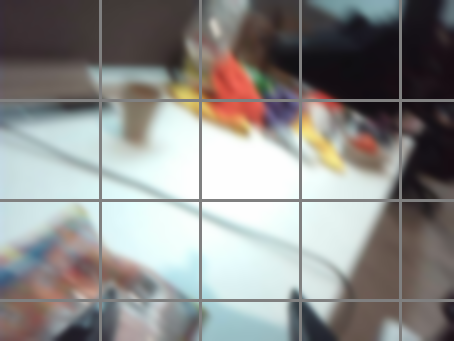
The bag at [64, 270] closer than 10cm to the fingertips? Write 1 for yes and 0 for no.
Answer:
0
